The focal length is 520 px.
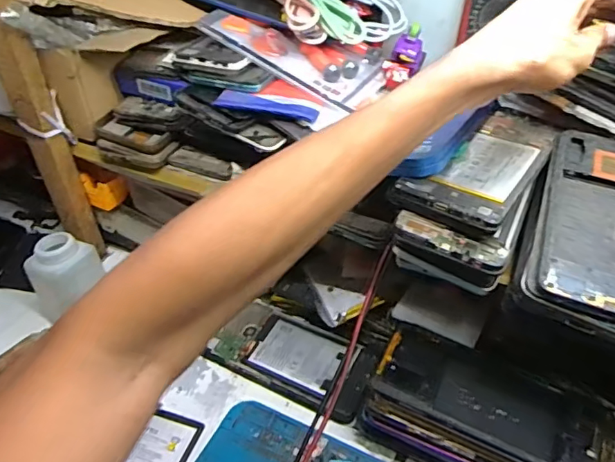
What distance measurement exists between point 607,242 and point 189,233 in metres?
0.256

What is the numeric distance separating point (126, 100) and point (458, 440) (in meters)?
0.430

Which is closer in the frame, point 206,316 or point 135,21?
point 206,316

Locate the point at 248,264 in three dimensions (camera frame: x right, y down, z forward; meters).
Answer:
(-0.029, 0.016, 0.251)

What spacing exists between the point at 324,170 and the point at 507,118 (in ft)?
0.743

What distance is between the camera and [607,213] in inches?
13.42

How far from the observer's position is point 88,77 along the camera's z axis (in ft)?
1.601

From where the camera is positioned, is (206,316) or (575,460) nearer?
(206,316)

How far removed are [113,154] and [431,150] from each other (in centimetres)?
31.2

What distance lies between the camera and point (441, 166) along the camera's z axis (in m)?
0.347

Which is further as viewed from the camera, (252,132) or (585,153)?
(252,132)

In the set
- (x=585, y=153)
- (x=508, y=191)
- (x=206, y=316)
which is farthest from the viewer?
(x=585, y=153)

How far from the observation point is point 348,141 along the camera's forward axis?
0.876ft

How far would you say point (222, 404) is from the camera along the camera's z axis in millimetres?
469

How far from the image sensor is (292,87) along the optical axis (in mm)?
448

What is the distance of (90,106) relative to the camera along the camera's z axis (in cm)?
50.0

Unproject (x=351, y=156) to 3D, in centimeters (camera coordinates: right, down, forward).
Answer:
(2.2, -3.8, 26.5)

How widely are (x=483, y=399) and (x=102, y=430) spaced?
10.86 inches

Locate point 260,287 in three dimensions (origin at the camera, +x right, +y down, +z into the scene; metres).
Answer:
(-0.025, 0.029, 0.274)

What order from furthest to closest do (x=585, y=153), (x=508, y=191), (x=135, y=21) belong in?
(x=135, y=21), (x=585, y=153), (x=508, y=191)

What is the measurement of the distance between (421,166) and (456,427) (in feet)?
0.598

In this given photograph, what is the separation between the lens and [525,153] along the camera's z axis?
374mm

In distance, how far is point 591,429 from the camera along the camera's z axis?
365mm
